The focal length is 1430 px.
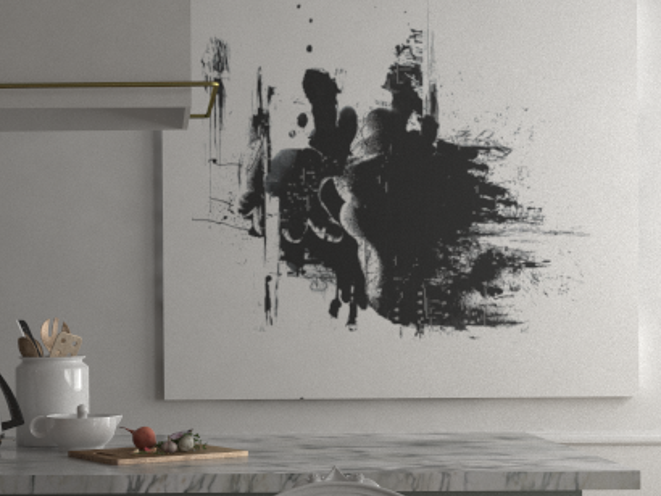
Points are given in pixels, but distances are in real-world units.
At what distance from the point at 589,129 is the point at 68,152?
1.70 metres

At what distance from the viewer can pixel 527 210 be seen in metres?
4.79

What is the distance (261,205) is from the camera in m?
4.68

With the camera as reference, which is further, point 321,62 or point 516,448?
point 321,62

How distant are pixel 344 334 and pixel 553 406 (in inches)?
28.9

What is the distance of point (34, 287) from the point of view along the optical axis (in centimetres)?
462

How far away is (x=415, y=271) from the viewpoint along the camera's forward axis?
15.5 ft

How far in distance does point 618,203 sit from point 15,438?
7.45 feet

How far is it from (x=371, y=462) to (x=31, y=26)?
1.19 meters

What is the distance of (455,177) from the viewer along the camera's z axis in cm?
477

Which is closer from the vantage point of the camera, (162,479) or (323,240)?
(162,479)

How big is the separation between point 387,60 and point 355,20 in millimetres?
168

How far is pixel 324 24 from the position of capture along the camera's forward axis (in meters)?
4.73

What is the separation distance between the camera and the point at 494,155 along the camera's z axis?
4.78m

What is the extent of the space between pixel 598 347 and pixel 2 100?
2.43 meters

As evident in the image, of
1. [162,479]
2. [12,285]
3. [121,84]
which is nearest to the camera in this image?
[162,479]

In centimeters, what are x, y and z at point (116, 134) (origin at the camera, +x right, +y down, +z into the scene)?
(-70, -38, 468)

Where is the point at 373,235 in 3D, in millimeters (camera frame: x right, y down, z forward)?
(135, -38, 4725)

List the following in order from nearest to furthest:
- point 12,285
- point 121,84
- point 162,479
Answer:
point 162,479 → point 121,84 → point 12,285

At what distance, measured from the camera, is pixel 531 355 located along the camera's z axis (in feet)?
15.7

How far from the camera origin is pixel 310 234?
185 inches

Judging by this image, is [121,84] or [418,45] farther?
[418,45]

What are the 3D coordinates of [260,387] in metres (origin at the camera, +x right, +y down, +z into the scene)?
(-0.23, 0.45, 4.66)
